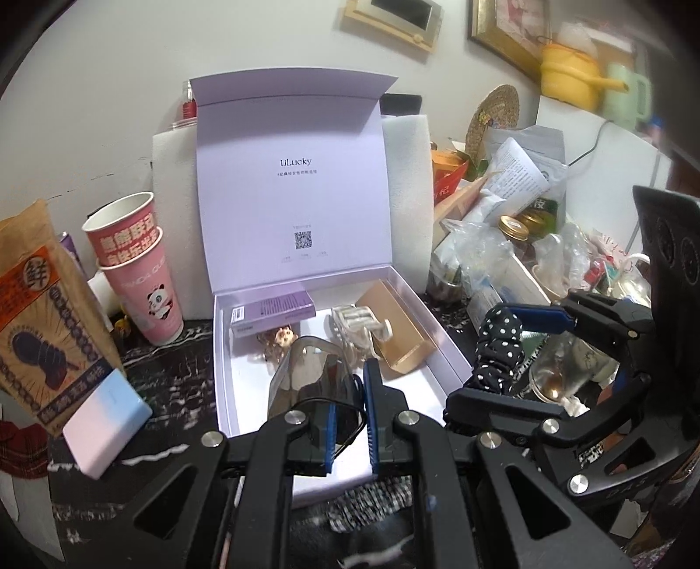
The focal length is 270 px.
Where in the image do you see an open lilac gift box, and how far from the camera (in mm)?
(455, 355), 248 mm

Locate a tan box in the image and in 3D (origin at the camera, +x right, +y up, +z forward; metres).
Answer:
[400,346], at (0.053, -0.051, 0.264)

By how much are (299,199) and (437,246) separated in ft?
0.700

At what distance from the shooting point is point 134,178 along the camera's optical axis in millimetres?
331

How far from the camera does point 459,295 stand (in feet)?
1.169

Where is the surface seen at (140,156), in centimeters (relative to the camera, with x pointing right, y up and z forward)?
(-36.7, 24.5, 31.6)

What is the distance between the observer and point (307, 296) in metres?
0.301

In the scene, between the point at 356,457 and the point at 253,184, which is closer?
the point at 356,457

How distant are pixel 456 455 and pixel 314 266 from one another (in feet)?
0.885

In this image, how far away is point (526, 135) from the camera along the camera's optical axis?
0.359 m

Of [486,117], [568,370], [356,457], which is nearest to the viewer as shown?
[356,457]

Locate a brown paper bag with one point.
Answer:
(44, 315)

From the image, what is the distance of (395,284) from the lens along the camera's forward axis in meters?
0.340

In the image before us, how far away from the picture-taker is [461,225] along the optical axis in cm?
29.0

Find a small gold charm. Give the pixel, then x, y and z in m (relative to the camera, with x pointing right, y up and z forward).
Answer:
(282,339), at (-0.067, -0.044, 0.263)

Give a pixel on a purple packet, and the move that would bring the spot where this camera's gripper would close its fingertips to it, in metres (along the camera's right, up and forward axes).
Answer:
(274, 311), offset (-0.079, 0.019, 0.145)

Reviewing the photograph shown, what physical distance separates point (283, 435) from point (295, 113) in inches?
12.40

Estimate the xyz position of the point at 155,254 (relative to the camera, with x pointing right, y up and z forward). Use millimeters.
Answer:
(-201, 44, 225)

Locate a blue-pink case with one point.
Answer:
(105, 431)

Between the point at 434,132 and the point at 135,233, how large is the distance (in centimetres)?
68.1

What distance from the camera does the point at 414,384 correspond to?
27.6 centimetres

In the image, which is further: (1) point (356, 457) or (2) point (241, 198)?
(2) point (241, 198)

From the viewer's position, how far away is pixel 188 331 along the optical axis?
307 millimetres
